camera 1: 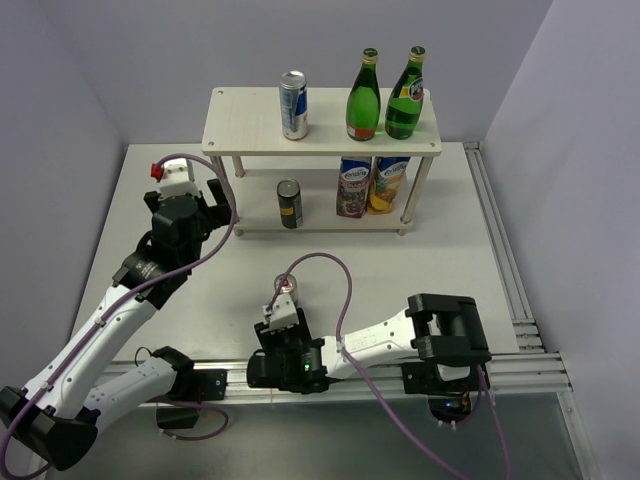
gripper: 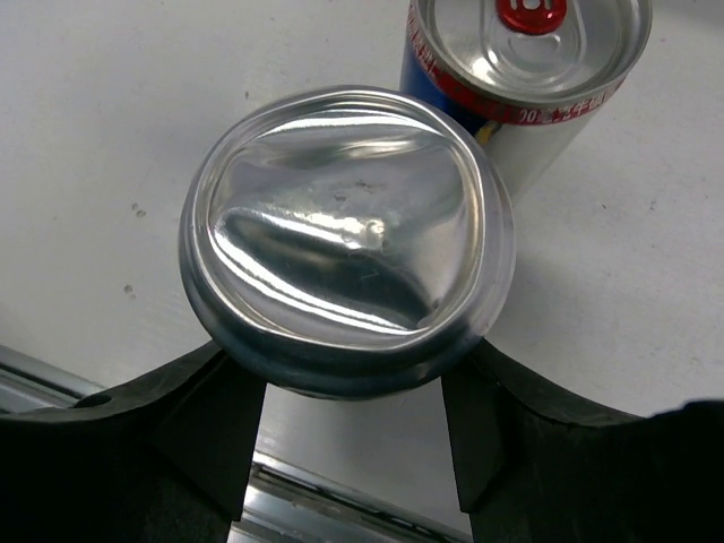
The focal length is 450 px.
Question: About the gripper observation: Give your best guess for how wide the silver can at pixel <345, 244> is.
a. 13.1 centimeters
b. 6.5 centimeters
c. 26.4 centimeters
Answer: b

